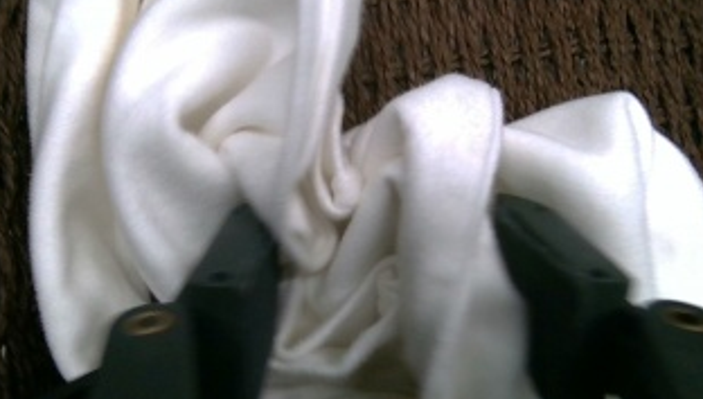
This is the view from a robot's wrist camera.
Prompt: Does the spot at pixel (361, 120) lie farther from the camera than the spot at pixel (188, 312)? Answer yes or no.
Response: yes

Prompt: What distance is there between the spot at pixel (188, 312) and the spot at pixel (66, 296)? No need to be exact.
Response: approx. 43 millimetres

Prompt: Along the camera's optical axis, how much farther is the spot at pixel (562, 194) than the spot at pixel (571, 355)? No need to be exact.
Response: approx. 21 millimetres

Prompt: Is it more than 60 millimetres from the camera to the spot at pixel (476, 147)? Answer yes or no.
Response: yes

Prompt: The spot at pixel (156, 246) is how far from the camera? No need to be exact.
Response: approx. 97 millimetres

